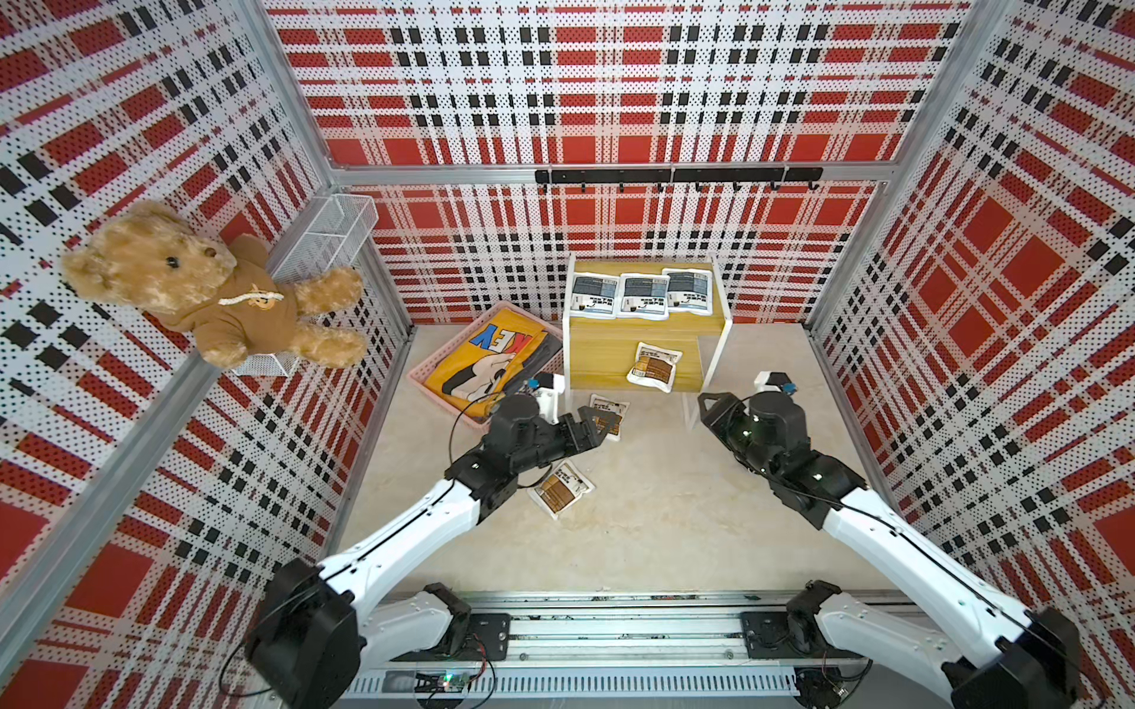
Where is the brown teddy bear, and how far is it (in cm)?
(150, 254), 49.1 cm
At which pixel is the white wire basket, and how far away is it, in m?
(334, 229), 0.900 m
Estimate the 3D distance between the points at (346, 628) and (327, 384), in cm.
66.1
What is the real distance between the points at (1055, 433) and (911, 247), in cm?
44.8
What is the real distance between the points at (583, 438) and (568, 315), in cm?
21.8
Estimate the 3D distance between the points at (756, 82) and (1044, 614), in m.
0.864
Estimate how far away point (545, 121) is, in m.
0.854
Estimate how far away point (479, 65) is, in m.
0.777
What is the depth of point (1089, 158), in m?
0.584
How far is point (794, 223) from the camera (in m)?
1.039
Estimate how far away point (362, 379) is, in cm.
106.8
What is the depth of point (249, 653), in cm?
42.1
